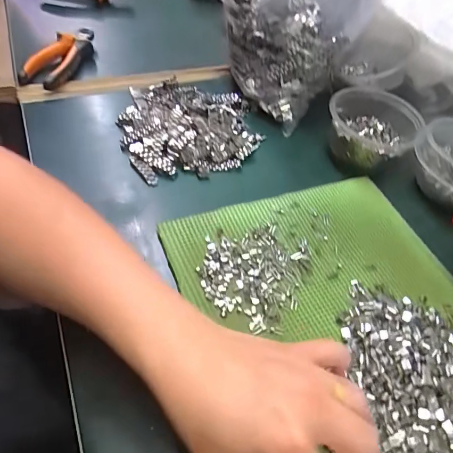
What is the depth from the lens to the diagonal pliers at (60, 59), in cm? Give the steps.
Edge pixels: (22, 85), (88, 29)
Physical size across the line of sight ≈ 12.2 cm
Size in the image = √((88 - 22)² + (85 - 29)²) = 87 px
Focal length ≈ 370 px
Depth = focal length × physical size / size in the image = 370 × 12.2 / 87 = 51.9 cm
